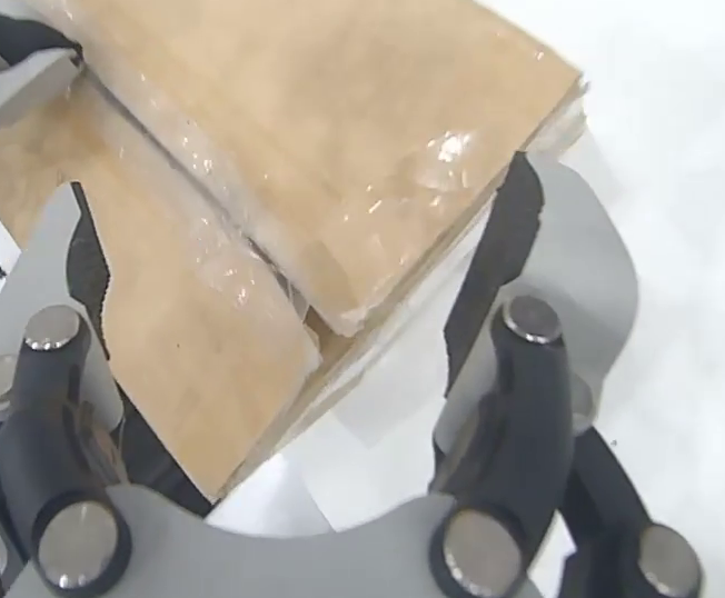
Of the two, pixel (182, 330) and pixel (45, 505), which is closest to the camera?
pixel (45, 505)
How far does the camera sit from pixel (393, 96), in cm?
Estimated at 18.2 centimetres.
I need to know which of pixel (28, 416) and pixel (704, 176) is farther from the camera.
The farther one is pixel (704, 176).
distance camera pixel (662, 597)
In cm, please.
I'd estimate 7.9 centimetres.
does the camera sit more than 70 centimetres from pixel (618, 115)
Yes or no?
No.
